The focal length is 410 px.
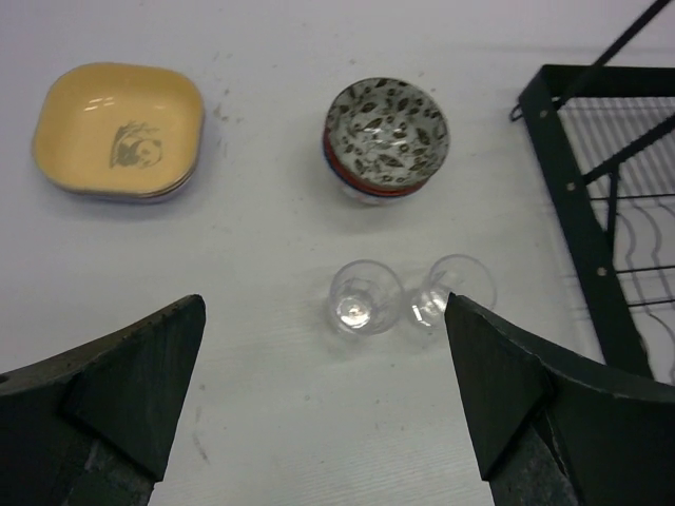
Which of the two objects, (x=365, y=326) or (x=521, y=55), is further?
(x=521, y=55)

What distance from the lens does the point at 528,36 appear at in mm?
589

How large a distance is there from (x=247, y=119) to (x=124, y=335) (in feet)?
1.332

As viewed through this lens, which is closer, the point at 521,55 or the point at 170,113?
the point at 170,113

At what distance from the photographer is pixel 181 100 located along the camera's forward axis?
420 millimetres

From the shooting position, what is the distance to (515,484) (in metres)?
0.097

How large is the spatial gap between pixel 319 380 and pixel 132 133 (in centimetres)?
31.2

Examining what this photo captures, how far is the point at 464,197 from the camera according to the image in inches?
18.63

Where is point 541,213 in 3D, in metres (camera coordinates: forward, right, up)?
(0.483, 0.233, 0.051)

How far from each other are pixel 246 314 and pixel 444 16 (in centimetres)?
49.5

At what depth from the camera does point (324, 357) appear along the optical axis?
0.386 metres

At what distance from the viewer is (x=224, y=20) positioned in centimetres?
51.0

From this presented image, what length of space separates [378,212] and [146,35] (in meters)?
0.349

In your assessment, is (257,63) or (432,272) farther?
(257,63)

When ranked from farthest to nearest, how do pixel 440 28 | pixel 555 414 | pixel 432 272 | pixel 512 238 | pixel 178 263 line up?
pixel 440 28
pixel 512 238
pixel 432 272
pixel 178 263
pixel 555 414

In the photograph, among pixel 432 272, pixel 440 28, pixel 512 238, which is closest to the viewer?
pixel 432 272

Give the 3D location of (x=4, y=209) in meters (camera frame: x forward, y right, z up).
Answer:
(0.387, -0.323, 0.045)

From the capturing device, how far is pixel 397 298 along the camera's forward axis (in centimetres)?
41.6

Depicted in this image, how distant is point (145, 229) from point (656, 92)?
0.658 meters

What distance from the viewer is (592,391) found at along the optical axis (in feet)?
0.228

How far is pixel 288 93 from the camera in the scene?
48.6 centimetres

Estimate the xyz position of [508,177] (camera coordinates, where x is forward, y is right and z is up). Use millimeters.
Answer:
(494, 199, 95)

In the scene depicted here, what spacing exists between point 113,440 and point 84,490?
0.010 metres
